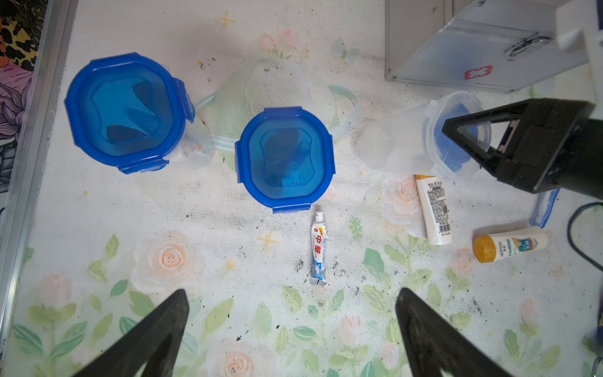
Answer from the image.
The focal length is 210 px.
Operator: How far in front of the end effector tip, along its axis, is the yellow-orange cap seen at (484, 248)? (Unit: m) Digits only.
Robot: 0.204
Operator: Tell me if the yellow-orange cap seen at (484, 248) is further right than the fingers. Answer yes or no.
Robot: yes
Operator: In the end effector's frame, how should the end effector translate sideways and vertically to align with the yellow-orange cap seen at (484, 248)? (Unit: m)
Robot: right by 0.315 and down by 0.160
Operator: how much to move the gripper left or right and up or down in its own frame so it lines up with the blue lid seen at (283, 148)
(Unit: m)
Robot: left by 0.010 and up by 0.031
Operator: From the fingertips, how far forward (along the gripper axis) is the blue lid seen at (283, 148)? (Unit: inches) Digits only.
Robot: 4.4
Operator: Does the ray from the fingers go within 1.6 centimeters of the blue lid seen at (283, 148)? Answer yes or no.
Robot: no
